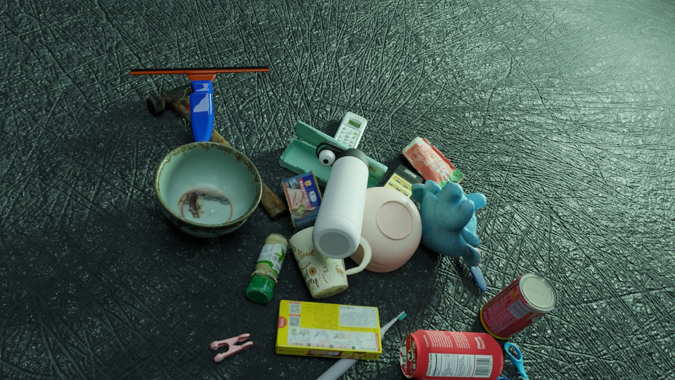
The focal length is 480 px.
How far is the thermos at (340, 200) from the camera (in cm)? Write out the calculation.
Edges: (345, 149), (336, 259)
Actual span parallel to the image plane ≈ 17.4 cm
Span in the image = √((345 − 336)² + (259 − 149)²) = 110 px
Distance = focal length × actual span ÷ span in the image = 480 × 17.4 ÷ 110 = 75.9 cm
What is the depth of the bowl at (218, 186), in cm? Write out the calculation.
Edges: (154, 189), (262, 189)
Actual span parallel to the image plane ≈ 16.9 cm
Span in the image = 262 − 154 = 108 px
Distance = focal length × actual span ÷ span in the image = 480 × 16.9 ÷ 108 = 75.1 cm
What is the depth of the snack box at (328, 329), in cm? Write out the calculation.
Edges: (277, 326), (380, 334)
Actual span parallel to the image plane ≈ 15.3 cm
Span in the image = √((380 − 277)² + (334 − 326)²) = 103 px
Distance = focal length × actual span ÷ span in the image = 480 × 15.3 ÷ 103 = 71.3 cm
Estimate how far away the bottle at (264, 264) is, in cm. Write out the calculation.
Edges: (277, 234), (256, 302)
Actual span parallel to the image plane ≈ 11.2 cm
Span in the image = √((277 − 256)² + (302 − 234)²) = 71 px
Distance = focal length × actual span ÷ span in the image = 480 × 11.2 ÷ 71 = 75.7 cm
